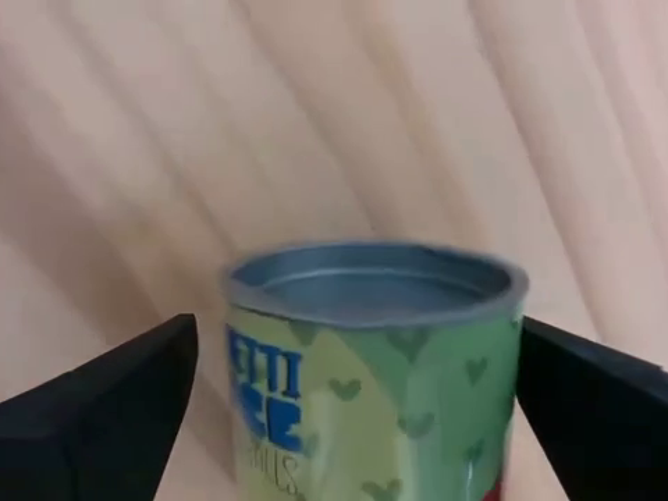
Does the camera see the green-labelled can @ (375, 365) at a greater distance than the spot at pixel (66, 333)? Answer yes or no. no
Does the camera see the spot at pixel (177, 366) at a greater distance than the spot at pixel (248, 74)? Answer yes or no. no
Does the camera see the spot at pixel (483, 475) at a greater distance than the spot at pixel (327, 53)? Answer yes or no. no
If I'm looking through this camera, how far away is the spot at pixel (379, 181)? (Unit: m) I'd estimate 0.131 m.
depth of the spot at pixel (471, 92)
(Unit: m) Estimated at 0.131 m.
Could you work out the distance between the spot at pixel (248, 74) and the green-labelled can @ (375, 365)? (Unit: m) Best guess: 0.085 m.
